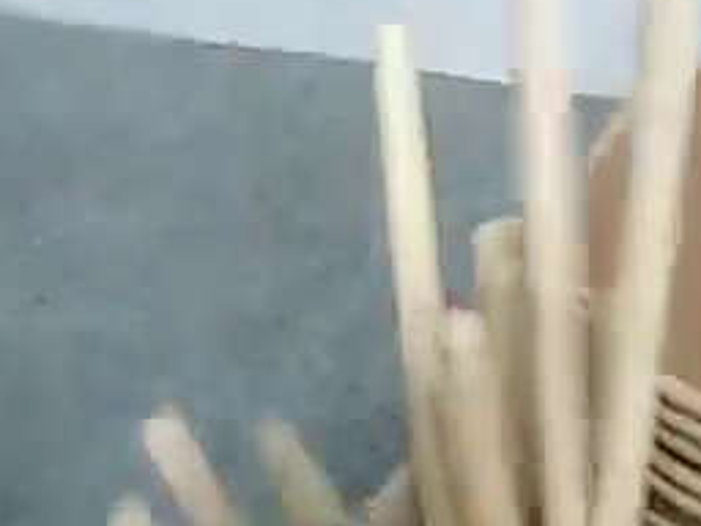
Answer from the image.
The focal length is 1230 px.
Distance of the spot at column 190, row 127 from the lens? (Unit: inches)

21.6 inches.

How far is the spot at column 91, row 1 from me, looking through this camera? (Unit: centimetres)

62.7 centimetres.

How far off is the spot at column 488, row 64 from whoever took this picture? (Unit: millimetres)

510 millimetres.

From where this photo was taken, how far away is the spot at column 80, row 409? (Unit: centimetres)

44.0 centimetres.

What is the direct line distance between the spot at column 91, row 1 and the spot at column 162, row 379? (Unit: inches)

10.2 inches.

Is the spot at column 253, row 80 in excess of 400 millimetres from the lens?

Yes.

